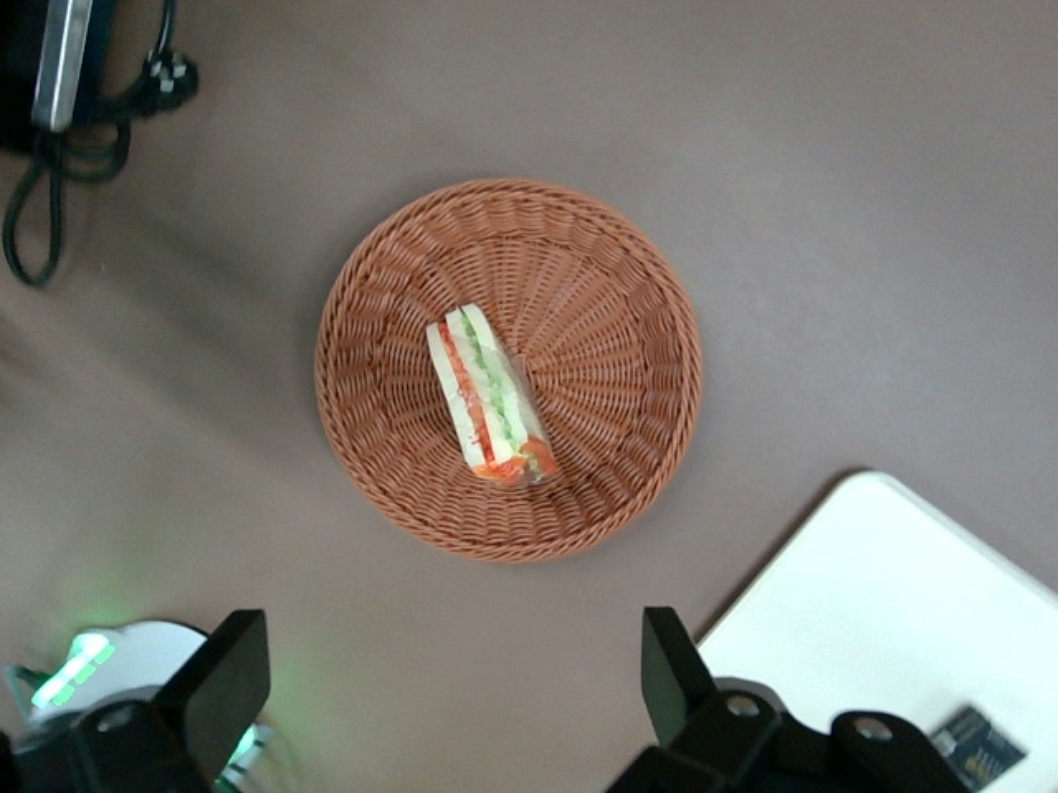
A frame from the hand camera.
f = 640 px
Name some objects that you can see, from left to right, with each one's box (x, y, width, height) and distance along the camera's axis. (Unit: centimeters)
brown wicker basket: [316, 178, 385, 384], 51.3 cm
wrapped sandwich: [427, 304, 128, 180], 42.5 cm
white board: [699, 472, 359, 321], 56.9 cm

